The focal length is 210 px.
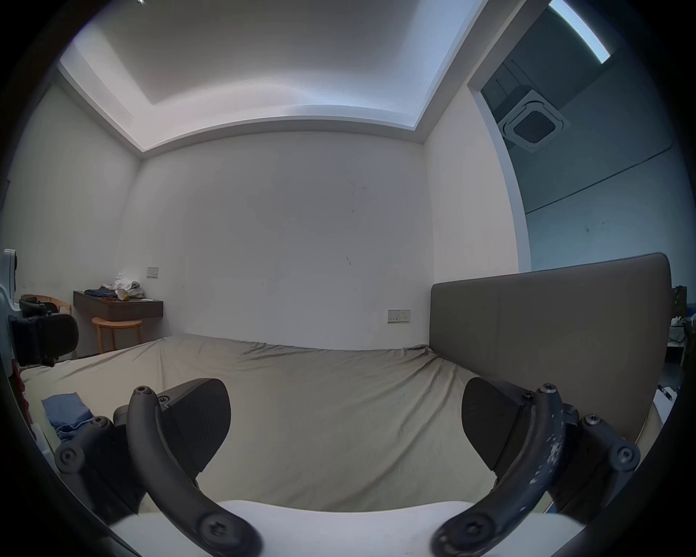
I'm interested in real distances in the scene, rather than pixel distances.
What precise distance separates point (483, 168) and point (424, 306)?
1.087 m

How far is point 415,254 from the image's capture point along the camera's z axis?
5.184ft

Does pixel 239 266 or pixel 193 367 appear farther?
pixel 239 266

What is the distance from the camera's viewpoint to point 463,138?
3.443 ft

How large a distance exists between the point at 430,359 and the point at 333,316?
74.2 cm

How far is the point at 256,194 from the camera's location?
1514 millimetres

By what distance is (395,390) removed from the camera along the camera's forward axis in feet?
2.597

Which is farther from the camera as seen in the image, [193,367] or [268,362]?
[268,362]

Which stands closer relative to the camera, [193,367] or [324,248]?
[193,367]

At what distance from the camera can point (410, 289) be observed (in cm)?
155.4

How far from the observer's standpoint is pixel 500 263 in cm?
85.7

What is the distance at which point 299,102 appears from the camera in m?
1.539

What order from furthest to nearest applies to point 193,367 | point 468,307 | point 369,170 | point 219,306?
point 369,170
point 219,306
point 468,307
point 193,367

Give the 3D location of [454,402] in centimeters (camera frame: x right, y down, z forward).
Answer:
(41.7, 48.2, 64.2)

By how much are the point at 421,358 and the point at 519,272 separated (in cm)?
81.0

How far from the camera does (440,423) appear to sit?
1.707 ft

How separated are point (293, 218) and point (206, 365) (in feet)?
3.901

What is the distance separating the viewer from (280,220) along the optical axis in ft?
4.968

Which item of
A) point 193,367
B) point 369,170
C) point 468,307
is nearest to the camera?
point 193,367

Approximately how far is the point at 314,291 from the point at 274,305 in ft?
1.047

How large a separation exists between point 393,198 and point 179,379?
1.852m

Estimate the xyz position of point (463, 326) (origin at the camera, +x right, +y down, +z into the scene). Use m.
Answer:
(0.674, 0.276, 1.065)

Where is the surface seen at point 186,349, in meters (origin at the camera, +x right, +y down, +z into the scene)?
(-1.044, 0.452, 1.012)
